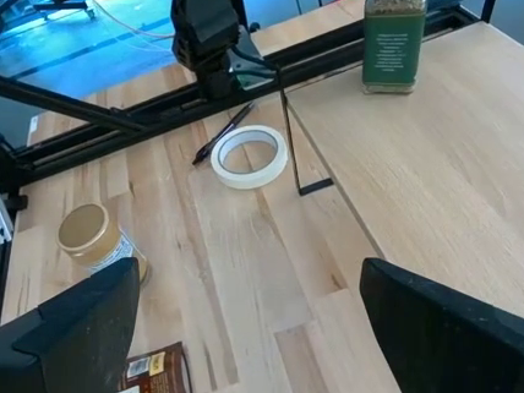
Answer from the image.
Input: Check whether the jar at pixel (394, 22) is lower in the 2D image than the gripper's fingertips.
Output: No
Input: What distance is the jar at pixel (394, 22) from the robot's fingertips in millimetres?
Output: Approx. 265 mm
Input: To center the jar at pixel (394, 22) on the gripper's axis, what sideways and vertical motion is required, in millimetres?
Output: Right by 120 mm and up by 80 mm
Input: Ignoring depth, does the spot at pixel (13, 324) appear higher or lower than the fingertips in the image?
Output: Lower
